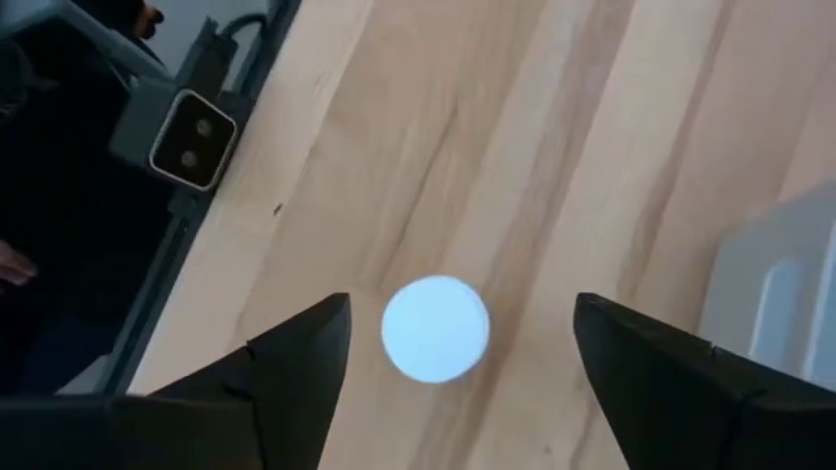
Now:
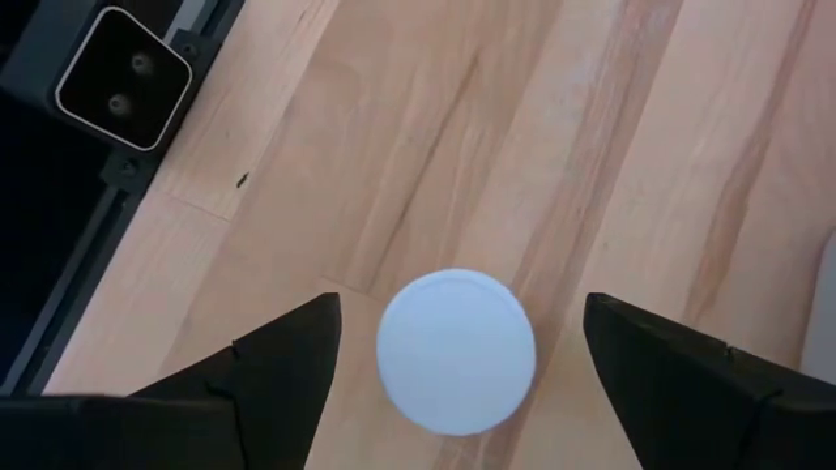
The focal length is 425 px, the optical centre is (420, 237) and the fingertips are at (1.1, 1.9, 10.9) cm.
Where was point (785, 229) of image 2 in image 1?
[689, 236]
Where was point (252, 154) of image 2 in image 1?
[284, 189]
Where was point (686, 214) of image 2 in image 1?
[615, 228]
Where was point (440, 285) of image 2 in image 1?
[424, 289]
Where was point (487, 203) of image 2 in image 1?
[466, 222]
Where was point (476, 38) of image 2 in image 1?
[454, 94]
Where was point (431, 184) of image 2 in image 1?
[423, 208]
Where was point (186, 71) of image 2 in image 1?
[232, 127]
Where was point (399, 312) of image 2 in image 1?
[396, 309]
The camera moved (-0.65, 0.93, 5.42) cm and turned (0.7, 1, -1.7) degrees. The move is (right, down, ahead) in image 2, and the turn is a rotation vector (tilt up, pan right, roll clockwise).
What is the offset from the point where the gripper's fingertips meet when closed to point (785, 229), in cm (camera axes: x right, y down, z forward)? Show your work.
In image 1: (689, 236)
Lens distortion: small
With the camera's turn undone = (689, 236) rotated by (-0.7, -1, 1.7) degrees = (679, 249)
Disparity in x = 679 - 785 = -106 px
Pixels from centre = 679 - 420 = 259 px
Depth = (focal length * move right - pixels from centre * move ahead) / disparity = (425 * (-0.65) - 259 * 5.42) / (-106) = (-276.25 - 1403.78) / (-106) = -1680.03 / (-106) = 15.8 cm
Right of the camera ~ 13.8 cm
Down from the camera ~ -0.3 cm
Offset = (right, down, depth) - fingertips = (13.8, -0.3, 15.8) - (1.1, 1.9, 10.9) = (12.7, -2.2, 4.9) cm
If I closed now, would that point be between the fingertips? no
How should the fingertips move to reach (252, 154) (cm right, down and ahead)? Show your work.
In image 1: (284, 189)
Lens distortion: small
With the camera's turn undone = (284, 189) rotated by (-0.7, -1, 1.7) degrees = (277, 190)
Disparity in y = 190 - 154 = 36 px
Pixels from centre = 190 - 237 = -47 px
Depth = (focal length * move down - pixels from centre * move ahead) / disparity = (425 * 0.93 - (-47) * 5.42) / 36 = (395.25 - (-254.74)) / 36 = 649.99 / 36 = 18.1 cm
Right of the camera = (x - centre x) * depth / focal length = (252 - 420) * 18.1 / 425 = -7.2 cm
Down from the camera = (y - centre y) * depth / focal length = (154 - 237) * 18.1 / 425 = -3.5 cm
Offset = (right, down, depth) - fingertips = (-7.2, -3.5, 18.1) - (1.1, 1.9, 10.9) = (-8.3, -5.4, 7.2) cm
If I closed now, would that point be between the fingertips? no
